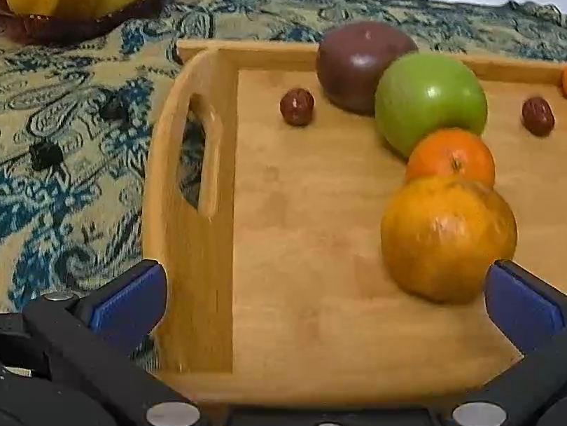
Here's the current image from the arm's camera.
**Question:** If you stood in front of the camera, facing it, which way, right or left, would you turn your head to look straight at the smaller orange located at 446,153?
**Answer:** left

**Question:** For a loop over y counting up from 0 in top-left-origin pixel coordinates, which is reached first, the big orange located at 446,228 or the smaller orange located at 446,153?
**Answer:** the smaller orange

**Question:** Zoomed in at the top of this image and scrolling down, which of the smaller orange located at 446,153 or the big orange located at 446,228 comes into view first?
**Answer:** the smaller orange

